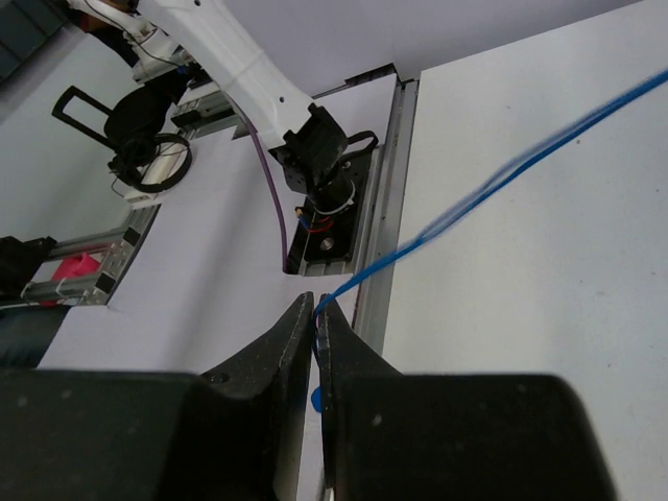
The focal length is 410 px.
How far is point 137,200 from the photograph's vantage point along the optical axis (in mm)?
891

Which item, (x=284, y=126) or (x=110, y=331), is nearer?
(x=284, y=126)

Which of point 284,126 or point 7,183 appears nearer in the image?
point 284,126

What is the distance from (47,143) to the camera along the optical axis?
2264mm

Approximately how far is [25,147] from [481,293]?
2.598 meters

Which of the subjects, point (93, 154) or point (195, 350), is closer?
point (195, 350)

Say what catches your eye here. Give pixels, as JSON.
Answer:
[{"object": "thin blue cable", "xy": [469, 208]}]

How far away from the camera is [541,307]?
380 millimetres

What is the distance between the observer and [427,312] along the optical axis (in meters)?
0.432

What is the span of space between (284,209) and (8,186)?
216.6cm

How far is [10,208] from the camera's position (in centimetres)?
208.0

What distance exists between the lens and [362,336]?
0.458 m

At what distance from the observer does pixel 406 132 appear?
637 mm

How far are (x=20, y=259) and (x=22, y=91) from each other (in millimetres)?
1842

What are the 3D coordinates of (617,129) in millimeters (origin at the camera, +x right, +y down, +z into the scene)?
(317, -142, 453)

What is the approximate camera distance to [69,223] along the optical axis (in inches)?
91.70

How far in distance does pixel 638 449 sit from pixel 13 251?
1.177 metres

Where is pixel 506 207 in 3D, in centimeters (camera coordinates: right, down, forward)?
(19.6, -5.6, 46.2)
